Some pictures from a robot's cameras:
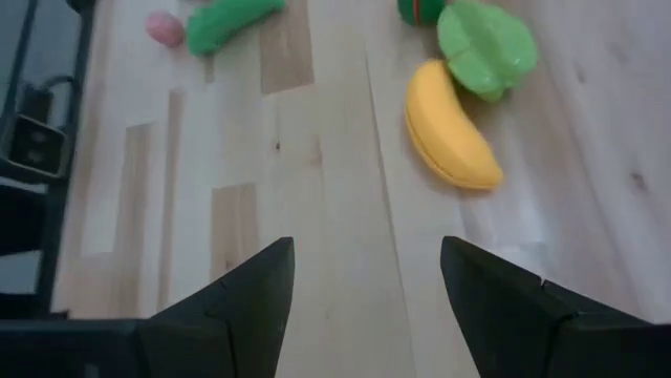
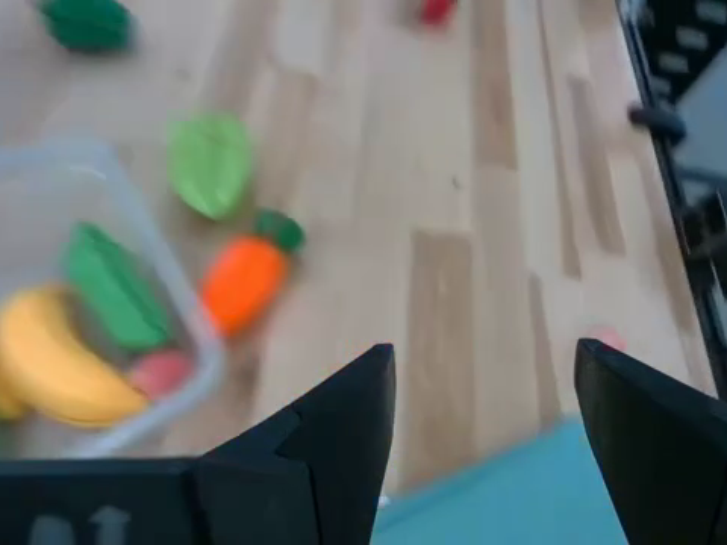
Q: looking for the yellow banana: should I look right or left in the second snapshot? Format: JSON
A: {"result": "left"}
